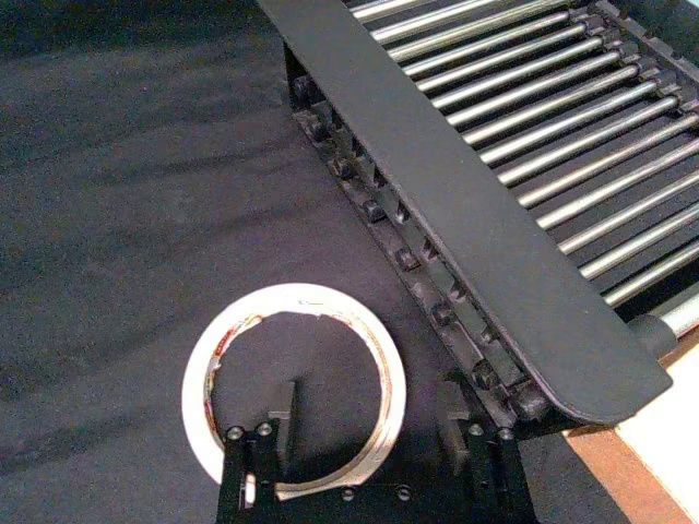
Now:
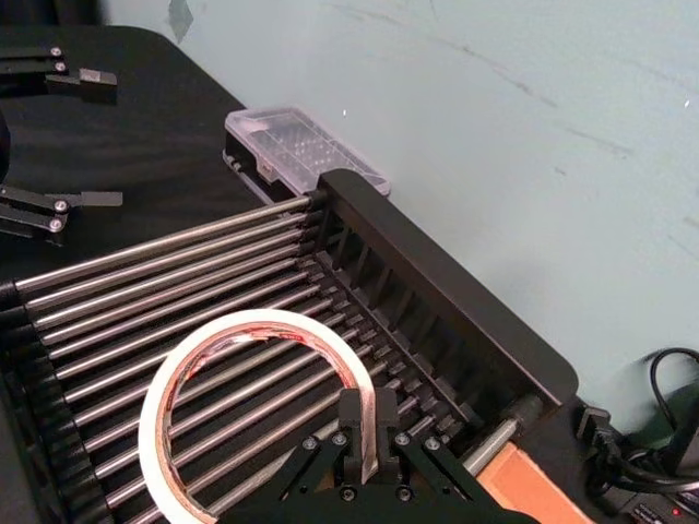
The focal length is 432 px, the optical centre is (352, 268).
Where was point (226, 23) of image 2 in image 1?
out of view
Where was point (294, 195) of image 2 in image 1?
out of view
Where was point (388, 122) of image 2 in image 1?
out of view
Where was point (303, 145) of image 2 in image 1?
out of view
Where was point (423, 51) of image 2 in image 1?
out of view
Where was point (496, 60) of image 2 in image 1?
out of view
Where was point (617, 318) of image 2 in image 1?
out of view
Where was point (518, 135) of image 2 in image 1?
out of view
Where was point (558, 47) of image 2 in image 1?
out of view
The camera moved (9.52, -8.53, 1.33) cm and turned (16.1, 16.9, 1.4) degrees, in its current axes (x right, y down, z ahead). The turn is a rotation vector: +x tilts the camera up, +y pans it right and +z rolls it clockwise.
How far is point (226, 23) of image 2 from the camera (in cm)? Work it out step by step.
Same point in image 1: out of view, so can't triangulate
Depth: about 50.5 cm
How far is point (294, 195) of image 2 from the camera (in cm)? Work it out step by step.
Same point in image 1: out of view, so can't triangulate
Depth: about 37.4 cm
